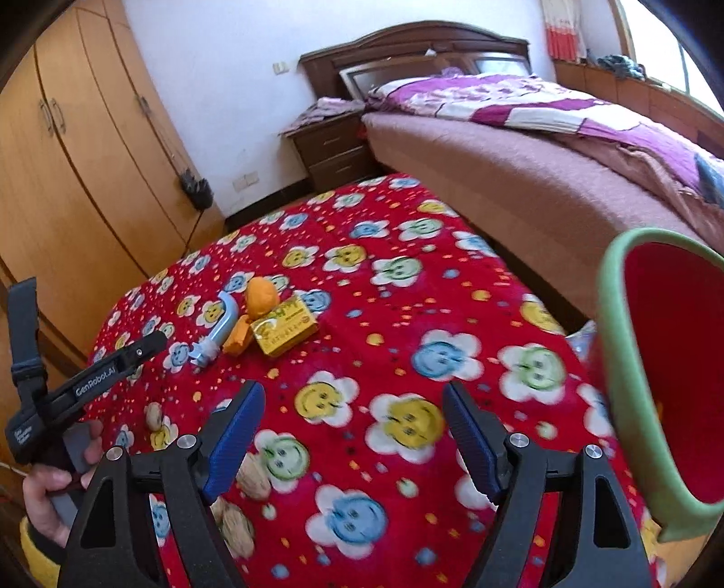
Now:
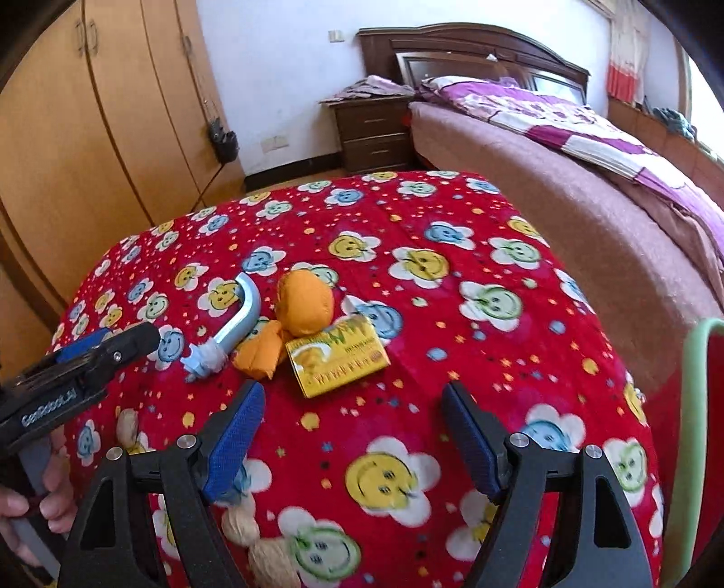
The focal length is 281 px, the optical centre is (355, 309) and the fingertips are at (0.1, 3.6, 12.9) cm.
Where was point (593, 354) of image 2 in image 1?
[485, 286]
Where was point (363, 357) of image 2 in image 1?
[297, 322]
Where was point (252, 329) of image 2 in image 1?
[233, 326]
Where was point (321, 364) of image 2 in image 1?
[272, 331]
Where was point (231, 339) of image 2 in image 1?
[220, 335]
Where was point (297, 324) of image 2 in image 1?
[254, 310]
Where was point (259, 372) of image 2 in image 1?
[236, 346]
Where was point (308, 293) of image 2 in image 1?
[256, 288]
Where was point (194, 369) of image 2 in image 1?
[198, 359]
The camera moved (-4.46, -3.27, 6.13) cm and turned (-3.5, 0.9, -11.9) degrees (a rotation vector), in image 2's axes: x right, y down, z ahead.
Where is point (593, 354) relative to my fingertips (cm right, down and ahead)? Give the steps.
In image 1: (485, 286)
Lens distortion: too large to triangulate
Estimated depth ~ 11.1 cm
Right of the camera ~ 13.0 cm
Down from the camera ~ 2.5 cm
Offset = (right, down, depth) - fingertips = (13.0, 2.5, 11.1) - (0.1, 3.6, 12.9) = (12.9, -1.1, -1.8) cm
Would the fingertips close on that exact spot? no
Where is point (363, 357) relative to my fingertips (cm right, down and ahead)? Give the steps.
In image 1: (297, 322)
Lens distortion: small
Without the rotation = (297, 322) rotated by (3.5, -0.9, 11.9) degrees = (293, 292)
Parallax in x = 293 - 363 = -70 px
Pixels from centre = 293 - 355 = -62 px
Depth = (focal length * move right - pixels from centre * move ahead) / parallax = (281 * (-4.46) - (-62) * 6.13) / (-70) = (-1253.26 - (-380.06)) / (-70) = -873.2 / (-70) = 12.5 cm
Right of the camera = (x - centre x) * depth / focal length = (363 - 355) * 12.5 / 281 = 0.4 cm
Down from the camera = (y - centre y) * depth / focal length = (357 - 309) * 12.5 / 281 = 2.1 cm
Offset = (right, down, depth) - fingertips = (0.4, 2.1, 12.5) - (0.1, 3.6, 12.9) = (0.3, -1.5, -0.4) cm
Would the fingertips close on that exact spot? maybe
